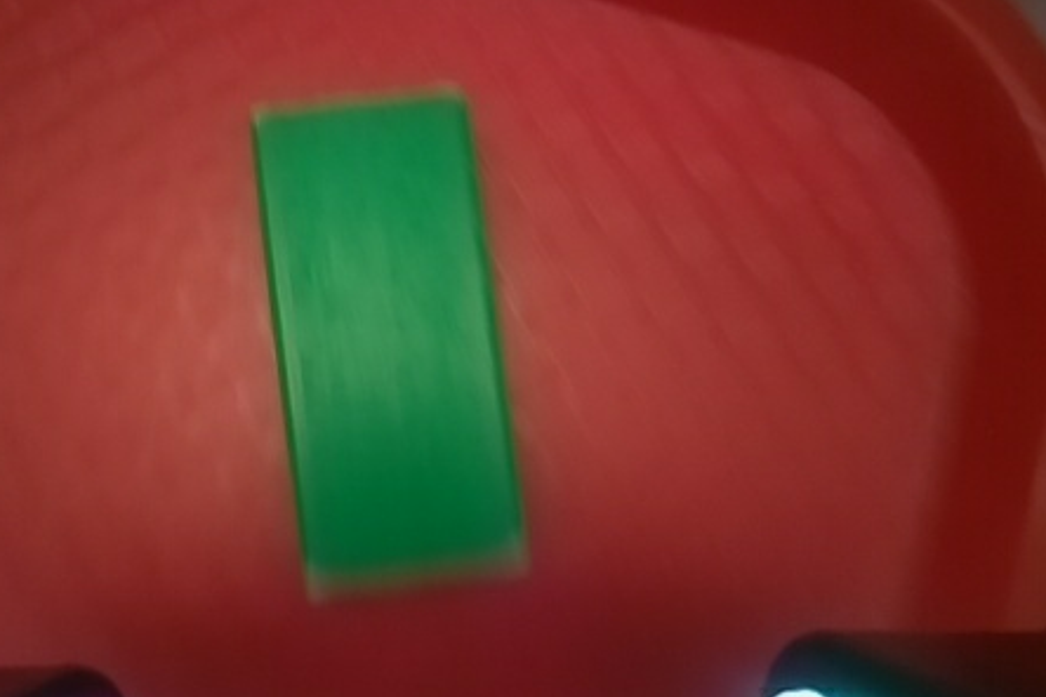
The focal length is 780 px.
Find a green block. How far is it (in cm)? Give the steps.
Position in the image: (392, 370)
Opposite edges: (359, 101), (418, 578)
Apparent span = √((418 - 359)² + (578 - 101)²) = 481 px
Real span ≈ 7.0 cm
Depth = focal length · real span / apparent span = 780 · 7.0 / 481 = 11.4 cm
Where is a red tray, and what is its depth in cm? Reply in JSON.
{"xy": [804, 213], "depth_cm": 12.7}
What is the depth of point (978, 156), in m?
0.12
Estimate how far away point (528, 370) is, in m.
0.12
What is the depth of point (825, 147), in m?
0.13
